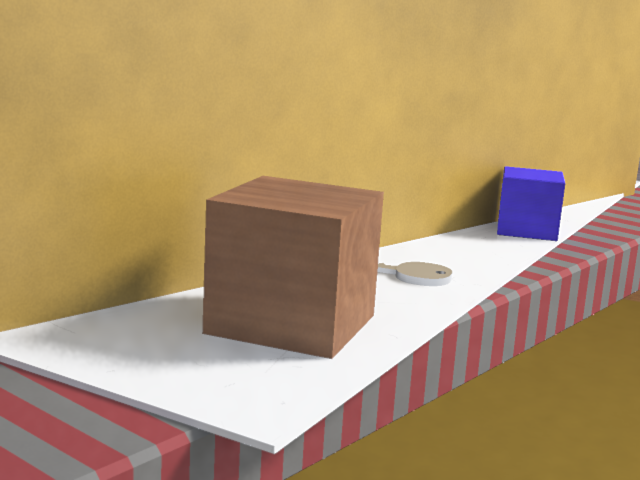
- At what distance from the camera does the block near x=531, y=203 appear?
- 16.3in.
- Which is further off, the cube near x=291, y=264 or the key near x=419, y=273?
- The key.
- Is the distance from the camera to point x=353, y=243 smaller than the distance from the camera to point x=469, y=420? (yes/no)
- Yes.
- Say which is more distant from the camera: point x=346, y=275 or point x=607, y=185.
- Point x=607, y=185.
